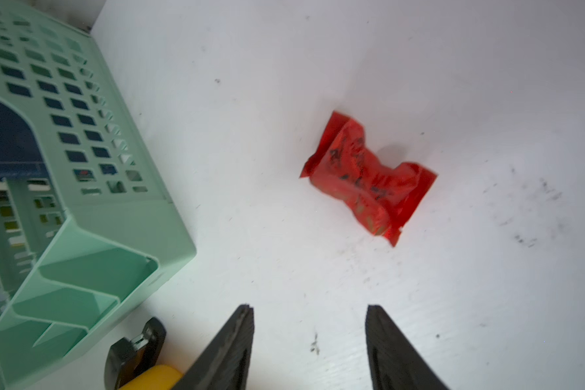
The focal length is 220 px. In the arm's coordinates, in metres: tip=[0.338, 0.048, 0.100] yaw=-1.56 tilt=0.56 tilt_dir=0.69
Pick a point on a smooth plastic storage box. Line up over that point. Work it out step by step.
Smooth plastic storage box: at (74, 260)
Spot straight below the gripper: (346, 254)
Offset right in the image: about -0.264 m
Offset up in the image: about -0.021 m
Image right, in the arm's axes = (cos(yaw), sin(yaw)) = (cos(-1.56), sin(-1.56)) = (0.011, -1.000)
Image up, in the arm's axes = (-sin(yaw), cos(yaw)) = (1.000, 0.011)
Move = offset right * image right + offset up * image up = -0.264 * (0.011, -1.000) + (-0.021) * (1.000, 0.011) = (-0.024, 0.264) m
Goal = tip + move = (0.338, 0.048) + (-0.024, 0.264) = (0.314, 0.312) m
Length of the move = sqrt((-0.024)^2 + 0.264^2) = 0.265 m
Lined up to begin with (within 0.02 m)? 0.265 >= 0.02, so no
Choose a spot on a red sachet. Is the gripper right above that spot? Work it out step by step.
Red sachet: at (383, 193)
Spot straight below the gripper: (346, 254)
Offset right in the image: about 0.029 m
Offset up in the image: about 0.049 m
Image right, in the arm's axes = (cos(yaw), sin(yaw)) = (cos(-1.56), sin(-1.56)) = (0.011, -1.000)
Image up, in the arm's axes = (-sin(yaw), cos(yaw)) = (1.000, 0.011)
Move = offset right * image right + offset up * image up = 0.029 * (0.011, -1.000) + 0.049 * (1.000, 0.011) = (0.049, -0.028) m
Goal = tip + move = (0.338, 0.048) + (0.049, -0.028) = (0.387, 0.020) m
Length of the move = sqrt(0.049^2 + (-0.028)^2) = 0.056 m
Lined up (within 0.02 m)? 0.056 >= 0.02, so no
